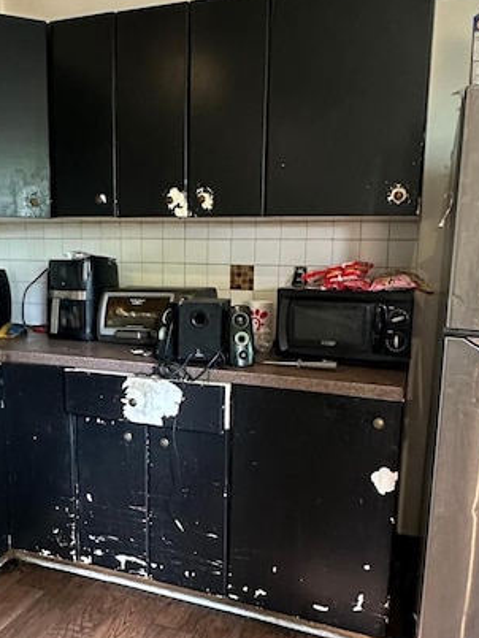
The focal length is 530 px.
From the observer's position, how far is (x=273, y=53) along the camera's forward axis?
1813 mm

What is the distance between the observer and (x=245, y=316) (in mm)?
1753

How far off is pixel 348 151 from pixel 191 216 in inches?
23.1

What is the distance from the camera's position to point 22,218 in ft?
6.78

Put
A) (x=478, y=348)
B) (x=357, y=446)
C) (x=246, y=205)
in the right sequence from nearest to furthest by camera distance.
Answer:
(x=478, y=348)
(x=357, y=446)
(x=246, y=205)

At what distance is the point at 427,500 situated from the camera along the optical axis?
136 centimetres

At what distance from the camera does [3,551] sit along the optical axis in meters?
2.03

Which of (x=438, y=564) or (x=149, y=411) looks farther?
(x=149, y=411)

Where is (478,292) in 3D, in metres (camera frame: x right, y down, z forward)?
(0.52, -0.05, 1.19)

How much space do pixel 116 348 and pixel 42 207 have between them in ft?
2.12

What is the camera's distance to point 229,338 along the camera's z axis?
1.74m

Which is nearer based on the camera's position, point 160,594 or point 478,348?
point 478,348

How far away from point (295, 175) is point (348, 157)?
0.18m

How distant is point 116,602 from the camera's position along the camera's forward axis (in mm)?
1870

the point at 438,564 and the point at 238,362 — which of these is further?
the point at 238,362

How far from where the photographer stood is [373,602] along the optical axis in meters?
1.63

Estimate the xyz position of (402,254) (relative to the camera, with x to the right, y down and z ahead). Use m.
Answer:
(0.60, -0.24, 2.04)

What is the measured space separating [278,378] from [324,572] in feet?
2.08

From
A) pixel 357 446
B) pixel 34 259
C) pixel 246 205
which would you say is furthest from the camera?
pixel 34 259

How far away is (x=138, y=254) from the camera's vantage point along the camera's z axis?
2326 mm

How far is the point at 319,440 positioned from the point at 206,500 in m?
0.45

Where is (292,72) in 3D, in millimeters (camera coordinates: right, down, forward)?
(170, -810, 1799)

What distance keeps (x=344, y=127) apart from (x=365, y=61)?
21 centimetres
